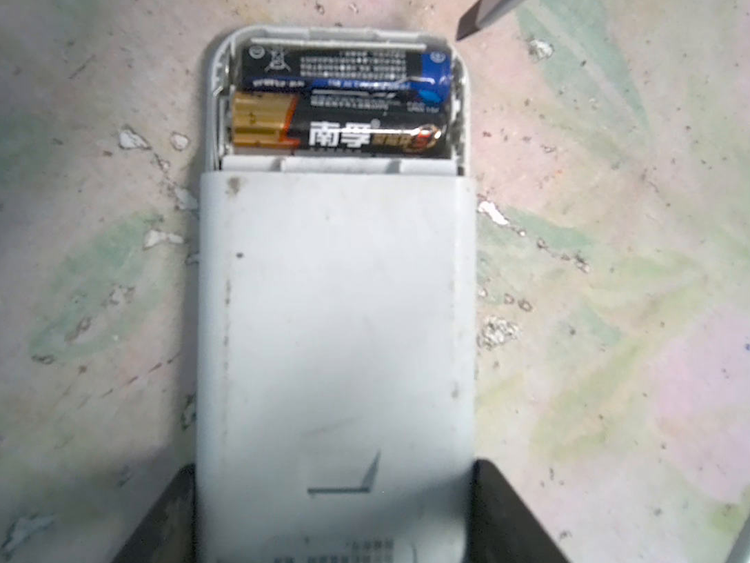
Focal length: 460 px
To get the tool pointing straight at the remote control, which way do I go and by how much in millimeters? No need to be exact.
Roughly 1 mm right and 35 mm up.
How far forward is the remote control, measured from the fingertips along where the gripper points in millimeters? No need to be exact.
8 mm from the fingertips.
